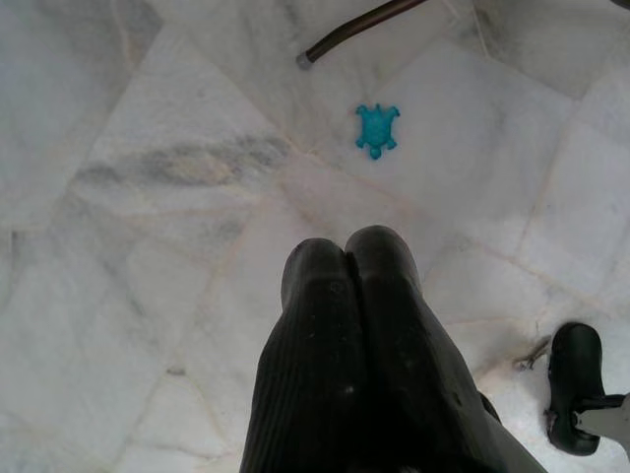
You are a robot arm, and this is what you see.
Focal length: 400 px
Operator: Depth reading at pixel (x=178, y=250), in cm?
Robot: 69.2cm
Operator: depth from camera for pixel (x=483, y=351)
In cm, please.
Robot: 62.6cm
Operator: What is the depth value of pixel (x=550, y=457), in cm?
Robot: 60.7cm
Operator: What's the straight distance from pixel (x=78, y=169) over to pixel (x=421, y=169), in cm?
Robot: 60.9cm
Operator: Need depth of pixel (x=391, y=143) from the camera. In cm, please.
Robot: 66.3cm
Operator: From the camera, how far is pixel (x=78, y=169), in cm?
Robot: 72.3cm
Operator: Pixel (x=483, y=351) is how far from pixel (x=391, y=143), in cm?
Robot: 36.4cm
